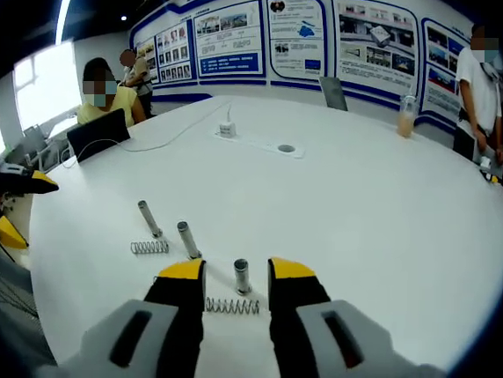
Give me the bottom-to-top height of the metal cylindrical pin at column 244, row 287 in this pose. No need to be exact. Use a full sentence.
The metal cylindrical pin at column 244, row 287 stands 58 mm high.

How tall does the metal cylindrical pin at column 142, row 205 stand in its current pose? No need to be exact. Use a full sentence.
The metal cylindrical pin at column 142, row 205 rises 57 mm from the table.

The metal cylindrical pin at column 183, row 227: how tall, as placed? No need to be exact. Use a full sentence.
As it sits, the metal cylindrical pin at column 183, row 227 is 58 mm tall.

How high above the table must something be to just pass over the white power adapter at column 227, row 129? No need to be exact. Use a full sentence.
Measured up from the table, the highest point of the white power adapter at column 227, row 129 is at 39 mm.

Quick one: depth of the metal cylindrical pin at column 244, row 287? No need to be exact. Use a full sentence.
Along the camera's viewing axis, the metal cylindrical pin at column 244, row 287 is 155 mm out.

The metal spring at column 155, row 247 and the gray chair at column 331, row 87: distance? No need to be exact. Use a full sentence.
The distance separating the metal spring at column 155, row 247 and the gray chair at column 331, row 87 is roughly 1201 mm.

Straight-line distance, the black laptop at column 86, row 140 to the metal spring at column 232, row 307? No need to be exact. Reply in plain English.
Straight-line distance, the black laptop at column 86, row 140 to the metal spring at column 232, row 307: 660 mm.

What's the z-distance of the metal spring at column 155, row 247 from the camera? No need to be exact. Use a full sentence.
The depth at the metal spring at column 155, row 247 is 215 mm.

